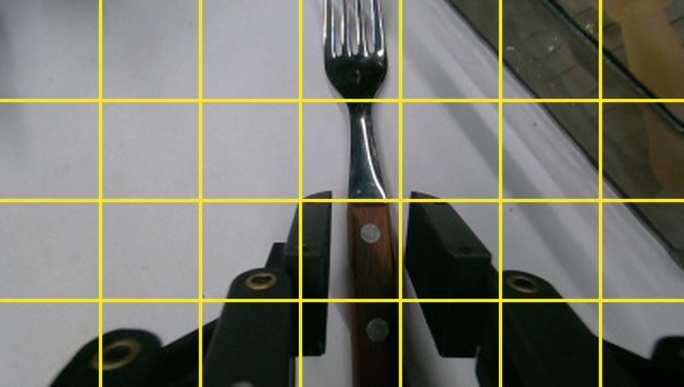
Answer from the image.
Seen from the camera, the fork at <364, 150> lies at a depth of thirteen centimetres.
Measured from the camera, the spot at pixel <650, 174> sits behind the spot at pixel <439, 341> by three centimetres.
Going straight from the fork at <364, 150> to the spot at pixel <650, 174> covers eight centimetres.
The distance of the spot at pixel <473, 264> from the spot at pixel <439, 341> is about two centimetres.
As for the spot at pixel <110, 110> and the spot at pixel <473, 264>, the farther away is the spot at pixel <110, 110>.
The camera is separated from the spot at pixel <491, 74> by fourteen centimetres.
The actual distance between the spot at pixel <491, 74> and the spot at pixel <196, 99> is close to eleven centimetres.
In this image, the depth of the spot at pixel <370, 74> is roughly fourteen centimetres.
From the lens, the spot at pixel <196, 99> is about fourteen centimetres away.
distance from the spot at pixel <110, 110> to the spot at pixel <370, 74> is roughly ten centimetres
